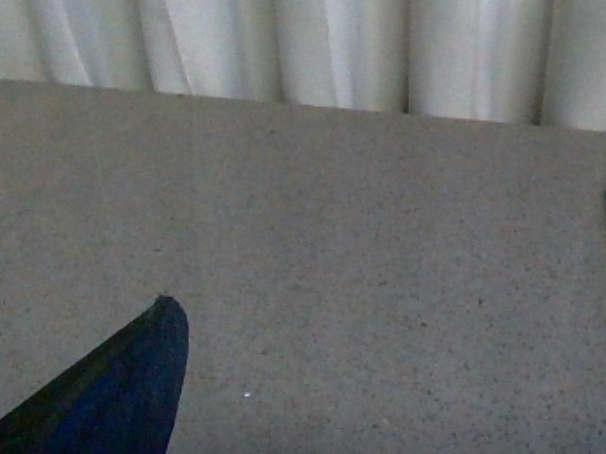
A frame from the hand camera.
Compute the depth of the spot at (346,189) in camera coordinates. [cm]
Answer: 59.1cm
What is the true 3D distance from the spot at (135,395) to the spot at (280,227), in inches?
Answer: 18.2in
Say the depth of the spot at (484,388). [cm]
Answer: 40.1cm
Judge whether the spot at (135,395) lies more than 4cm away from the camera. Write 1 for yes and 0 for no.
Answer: 1
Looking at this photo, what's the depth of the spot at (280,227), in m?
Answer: 0.549m
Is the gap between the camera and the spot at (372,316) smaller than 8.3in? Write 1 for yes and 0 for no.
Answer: 0
